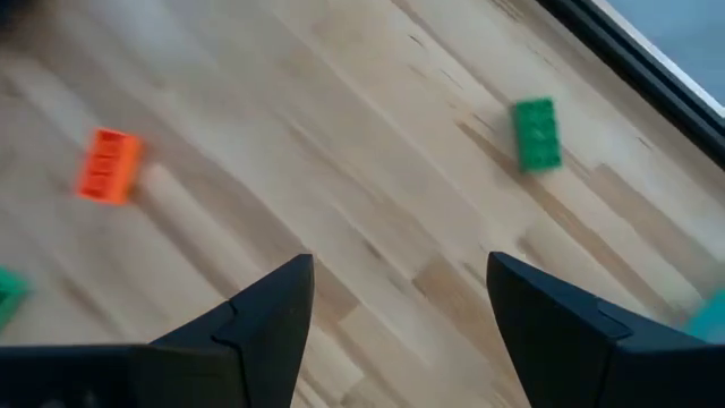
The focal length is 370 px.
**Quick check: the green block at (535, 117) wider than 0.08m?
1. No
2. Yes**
1

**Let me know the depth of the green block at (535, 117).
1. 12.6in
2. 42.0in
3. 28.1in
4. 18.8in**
1

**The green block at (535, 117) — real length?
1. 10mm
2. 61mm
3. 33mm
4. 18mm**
2

